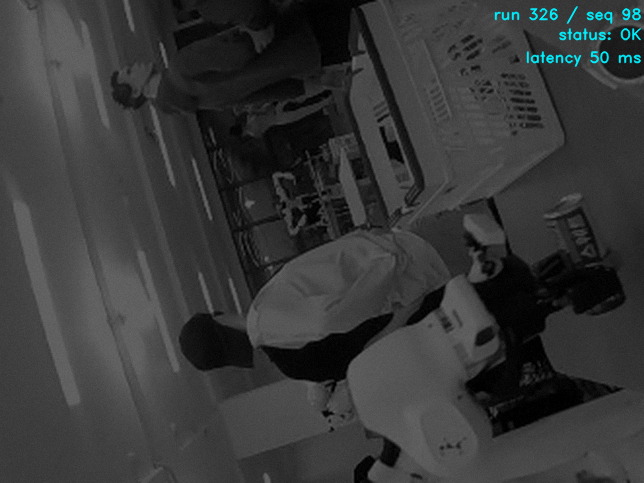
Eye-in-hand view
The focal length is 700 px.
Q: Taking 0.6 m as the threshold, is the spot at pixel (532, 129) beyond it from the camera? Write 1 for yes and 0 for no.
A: 1
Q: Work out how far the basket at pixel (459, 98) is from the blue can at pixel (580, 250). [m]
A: Roughly 0.25 m.
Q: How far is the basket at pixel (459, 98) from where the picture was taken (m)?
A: Roughly 0.86 m.
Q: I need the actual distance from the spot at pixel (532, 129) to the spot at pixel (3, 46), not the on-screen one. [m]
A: Roughly 3.52 m.
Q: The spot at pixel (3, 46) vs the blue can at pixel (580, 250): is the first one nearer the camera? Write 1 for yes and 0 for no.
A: 0
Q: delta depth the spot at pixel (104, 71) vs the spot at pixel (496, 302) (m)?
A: Roughly 4.49 m.
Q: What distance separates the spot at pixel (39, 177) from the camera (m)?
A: Roughly 3.68 m.
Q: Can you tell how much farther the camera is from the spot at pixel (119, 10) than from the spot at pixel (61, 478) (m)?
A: Roughly 3.14 m.
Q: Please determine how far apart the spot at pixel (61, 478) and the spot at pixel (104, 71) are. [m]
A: Roughly 3.42 m.
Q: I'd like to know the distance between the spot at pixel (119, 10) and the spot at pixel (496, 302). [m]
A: Roughly 5.97 m.
